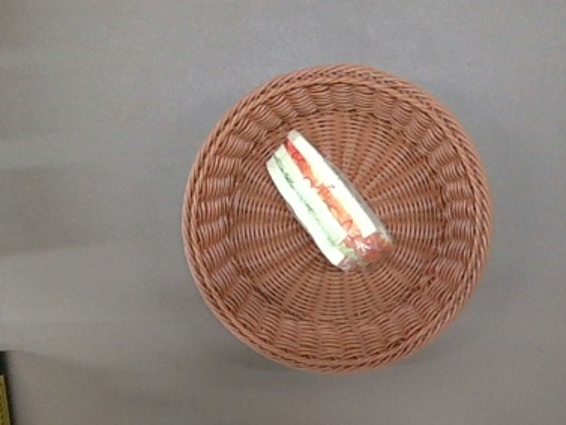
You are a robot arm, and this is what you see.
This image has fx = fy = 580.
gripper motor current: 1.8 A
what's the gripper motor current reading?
1.8 A
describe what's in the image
A round reddish-brown wicker basket sits on a plain grey surface, holding what looks like a wrapped sandwich with white, red and green layers.
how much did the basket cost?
Can't tell from a photo.
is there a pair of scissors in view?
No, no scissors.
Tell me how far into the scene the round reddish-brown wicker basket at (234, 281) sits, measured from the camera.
About 23.4 inches from the camera.
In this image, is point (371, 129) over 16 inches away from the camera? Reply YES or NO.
YES.
